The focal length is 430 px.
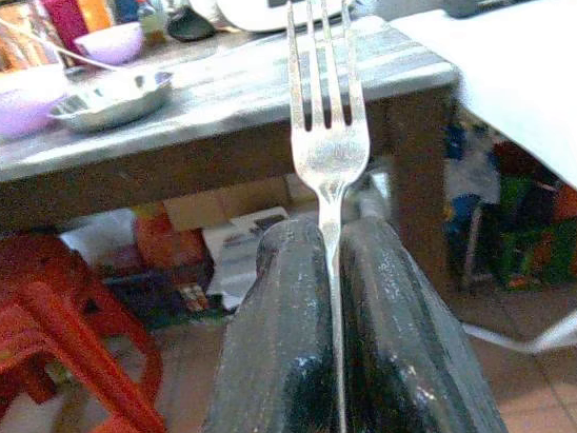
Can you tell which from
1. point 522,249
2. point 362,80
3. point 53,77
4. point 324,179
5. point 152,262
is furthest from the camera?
point 152,262

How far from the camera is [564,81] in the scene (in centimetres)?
31.8

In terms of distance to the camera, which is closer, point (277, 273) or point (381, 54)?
point (277, 273)

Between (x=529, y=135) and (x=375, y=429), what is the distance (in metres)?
0.33

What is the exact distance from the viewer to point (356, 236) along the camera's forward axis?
3.34 inches

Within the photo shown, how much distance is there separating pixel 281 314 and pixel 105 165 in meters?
0.48

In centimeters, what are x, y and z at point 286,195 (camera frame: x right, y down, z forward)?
(-0.4, -5.2, 105.4)

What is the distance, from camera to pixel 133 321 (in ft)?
3.35

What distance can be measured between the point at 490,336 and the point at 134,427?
764mm

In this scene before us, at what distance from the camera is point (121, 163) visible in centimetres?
48.8

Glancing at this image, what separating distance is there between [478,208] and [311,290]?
0.84 m

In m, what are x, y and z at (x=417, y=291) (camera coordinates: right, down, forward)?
(0.021, 0.012, 0.068)

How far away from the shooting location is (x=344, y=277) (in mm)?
81

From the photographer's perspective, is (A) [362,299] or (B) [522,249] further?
(B) [522,249]

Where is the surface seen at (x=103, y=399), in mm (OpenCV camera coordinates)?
(-359, 356, 832)

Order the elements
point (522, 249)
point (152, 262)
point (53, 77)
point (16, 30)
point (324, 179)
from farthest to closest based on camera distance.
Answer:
point (152, 262) > point (522, 249) > point (16, 30) > point (53, 77) > point (324, 179)

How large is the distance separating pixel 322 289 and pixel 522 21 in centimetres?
57.0

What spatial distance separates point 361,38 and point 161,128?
12.90 inches

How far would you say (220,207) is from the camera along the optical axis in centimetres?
104.1

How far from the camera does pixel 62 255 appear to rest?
829 millimetres

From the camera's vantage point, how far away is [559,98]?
29.3 centimetres

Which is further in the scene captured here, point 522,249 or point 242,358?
point 522,249

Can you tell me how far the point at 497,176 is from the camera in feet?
2.60
